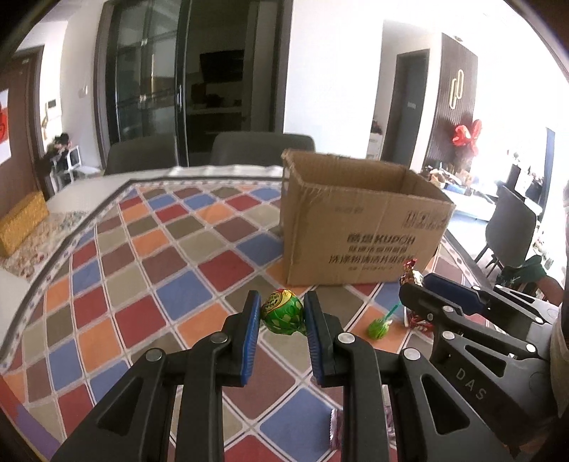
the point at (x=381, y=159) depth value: 3.22 m
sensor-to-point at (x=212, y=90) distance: 2.75 m
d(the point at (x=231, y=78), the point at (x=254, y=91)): 2.08 m
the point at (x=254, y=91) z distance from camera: 1.28 m
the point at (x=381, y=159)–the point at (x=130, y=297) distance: 3.81 m
